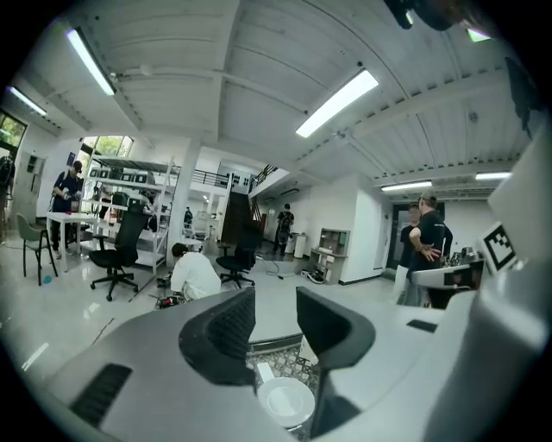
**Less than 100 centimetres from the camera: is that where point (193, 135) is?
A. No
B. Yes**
A

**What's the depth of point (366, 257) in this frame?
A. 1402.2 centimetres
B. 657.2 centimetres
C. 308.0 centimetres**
C

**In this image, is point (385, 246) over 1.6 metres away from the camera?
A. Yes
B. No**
A

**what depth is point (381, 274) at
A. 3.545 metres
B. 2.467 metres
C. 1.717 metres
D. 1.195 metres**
A

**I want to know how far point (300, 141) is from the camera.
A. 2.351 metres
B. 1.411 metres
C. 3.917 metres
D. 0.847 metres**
A

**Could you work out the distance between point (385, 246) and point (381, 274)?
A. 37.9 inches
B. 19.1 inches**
A

